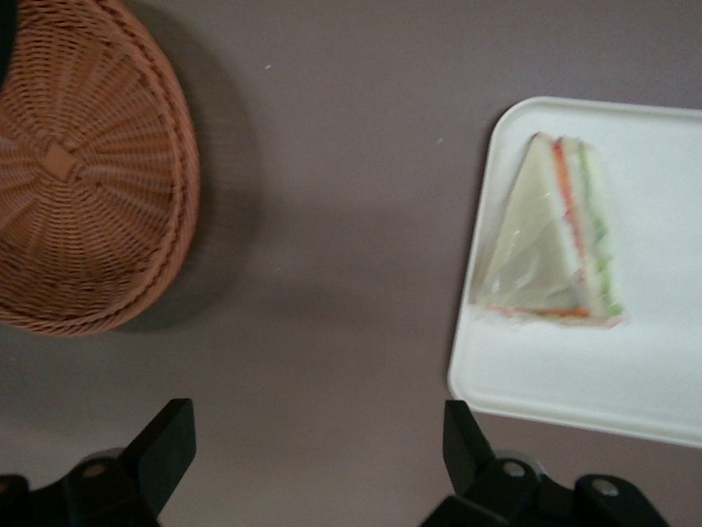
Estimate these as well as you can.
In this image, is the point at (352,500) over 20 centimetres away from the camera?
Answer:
yes
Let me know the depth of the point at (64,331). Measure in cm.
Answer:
36.4 centimetres
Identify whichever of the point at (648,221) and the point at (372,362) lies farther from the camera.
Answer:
the point at (372,362)
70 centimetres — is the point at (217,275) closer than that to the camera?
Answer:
yes
